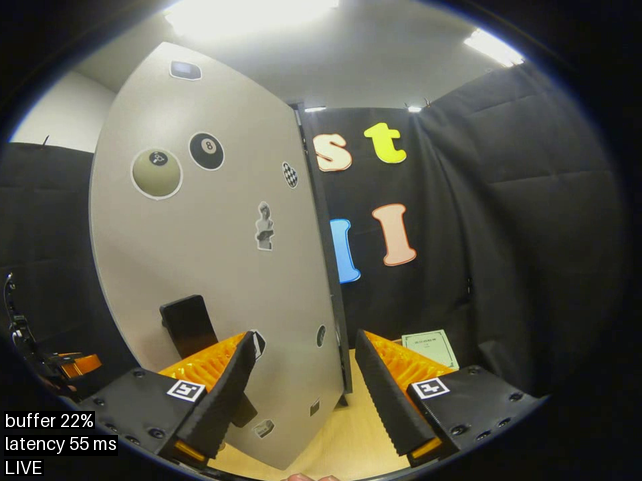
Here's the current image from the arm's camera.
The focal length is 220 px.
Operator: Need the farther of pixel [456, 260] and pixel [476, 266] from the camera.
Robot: pixel [456, 260]
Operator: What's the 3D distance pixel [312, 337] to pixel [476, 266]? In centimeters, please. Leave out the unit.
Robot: 81.9
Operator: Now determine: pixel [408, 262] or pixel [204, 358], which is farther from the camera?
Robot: pixel [408, 262]
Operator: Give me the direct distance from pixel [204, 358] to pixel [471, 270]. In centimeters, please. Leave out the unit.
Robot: 100.9
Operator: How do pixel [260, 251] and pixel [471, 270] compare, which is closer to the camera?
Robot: pixel [260, 251]
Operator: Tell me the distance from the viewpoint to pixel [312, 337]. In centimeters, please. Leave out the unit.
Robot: 31.8
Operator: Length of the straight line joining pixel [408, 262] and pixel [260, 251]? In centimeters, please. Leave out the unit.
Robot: 86.8
